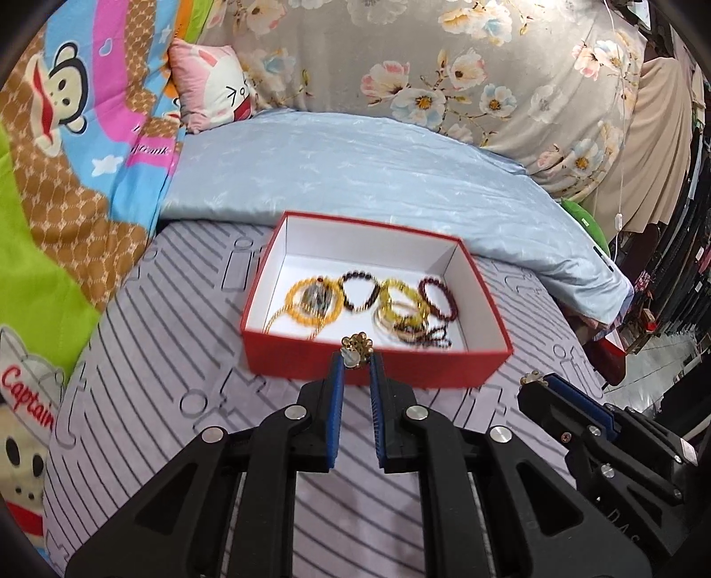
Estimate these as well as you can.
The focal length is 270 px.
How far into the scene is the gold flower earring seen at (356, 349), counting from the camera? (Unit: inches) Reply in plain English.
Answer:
In this image, the depth of the gold flower earring seen at (356, 349) is roughly 5 in.
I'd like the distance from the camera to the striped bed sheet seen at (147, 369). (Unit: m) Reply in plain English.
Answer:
Relative to the camera, the striped bed sheet seen at (147, 369) sits at a depth of 0.19 m.
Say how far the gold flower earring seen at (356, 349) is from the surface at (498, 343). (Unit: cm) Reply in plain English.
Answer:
A string stretched from the gold flower earring seen at (356, 349) to the surface at (498, 343) would measure 17 cm.
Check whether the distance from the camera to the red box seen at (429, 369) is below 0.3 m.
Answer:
yes
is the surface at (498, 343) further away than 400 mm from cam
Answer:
no
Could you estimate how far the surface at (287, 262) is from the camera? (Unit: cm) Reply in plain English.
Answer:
The surface at (287, 262) is at a depth of 34 cm.
